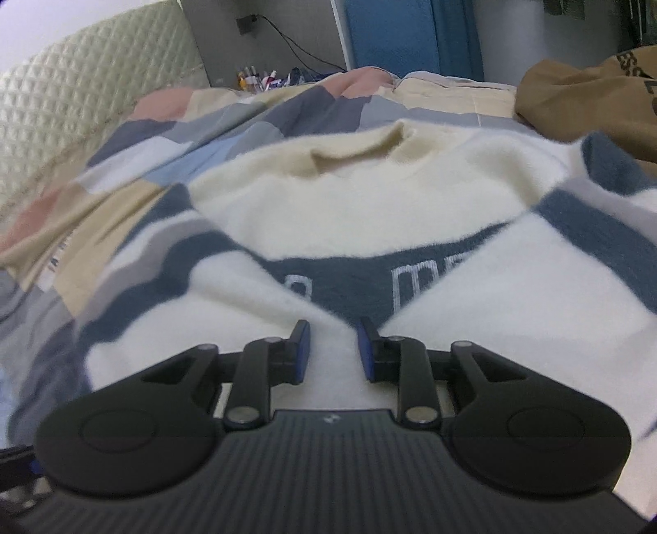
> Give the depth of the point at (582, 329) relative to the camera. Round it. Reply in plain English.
Around 4 inches.
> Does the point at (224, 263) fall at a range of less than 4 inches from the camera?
no
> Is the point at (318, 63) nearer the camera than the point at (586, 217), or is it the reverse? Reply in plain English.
The point at (586, 217) sits closer.
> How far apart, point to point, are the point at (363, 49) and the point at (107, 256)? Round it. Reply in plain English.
The distance is about 47 inches.
